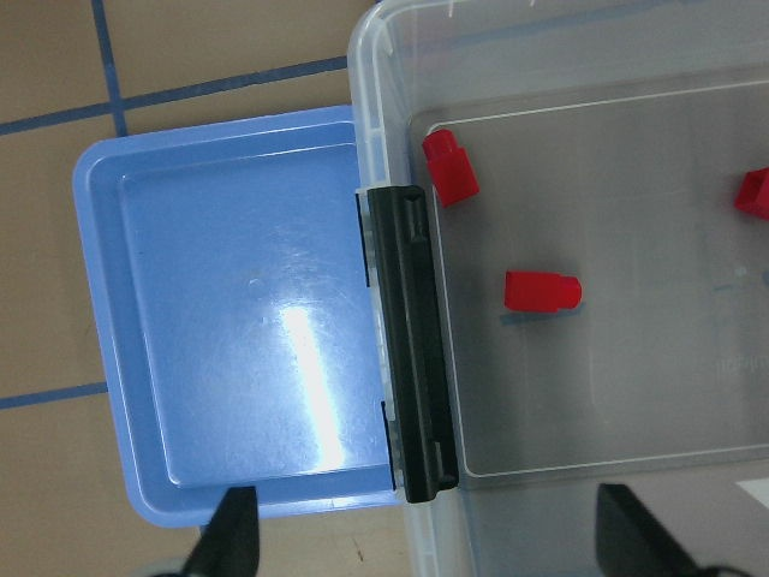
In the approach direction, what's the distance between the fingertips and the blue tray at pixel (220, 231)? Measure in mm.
Approx. 332 millimetres.
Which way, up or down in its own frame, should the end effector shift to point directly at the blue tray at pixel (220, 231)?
Up.
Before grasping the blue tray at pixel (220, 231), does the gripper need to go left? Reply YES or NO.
YES.
